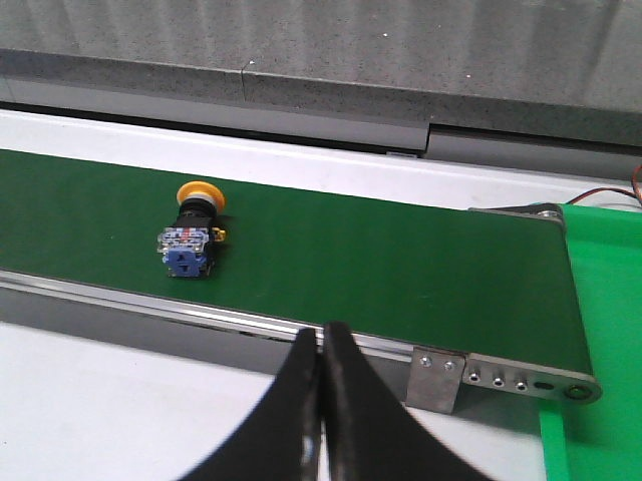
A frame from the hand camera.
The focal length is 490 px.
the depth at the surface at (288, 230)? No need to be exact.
Depth: 41 centimetres.

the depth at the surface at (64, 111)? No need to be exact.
Depth: 68 centimetres.

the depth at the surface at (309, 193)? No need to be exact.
Depth: 45 centimetres.

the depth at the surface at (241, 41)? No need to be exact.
Depth: 65 centimetres.

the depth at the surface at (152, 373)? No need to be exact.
Depth: 39 centimetres.

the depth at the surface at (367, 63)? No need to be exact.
Depth: 60 centimetres.

